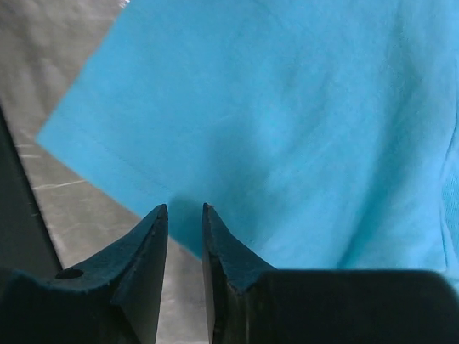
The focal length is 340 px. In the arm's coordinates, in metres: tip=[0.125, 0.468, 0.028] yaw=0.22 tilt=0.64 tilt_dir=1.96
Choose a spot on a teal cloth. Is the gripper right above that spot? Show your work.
Teal cloth: at (286, 98)
Where the gripper would land: (188, 203)
Gap right in the picture ≈ 0.043 m
Gap up in the picture ≈ 0.050 m
Picture right, in the arm's axes = (cos(yaw), sin(yaw)) = (cos(0.22), sin(0.22)) = (0.976, 0.218)
Picture up, in the arm's axes = (-sin(yaw), cos(yaw)) = (-0.218, 0.976)
Move = gap right × picture right + gap up × picture up = 0.043 × (0.976, 0.218) + 0.050 × (-0.218, 0.976) = (0.031, 0.058) m
Target = tip + move = (0.125, 0.468) + (0.031, 0.058) = (0.156, 0.526) m
Distance to move = √(0.031² + 0.058²) = 0.066 m
Lined up (within 0.02 m)? 0.066 ≥ 0.02, so no
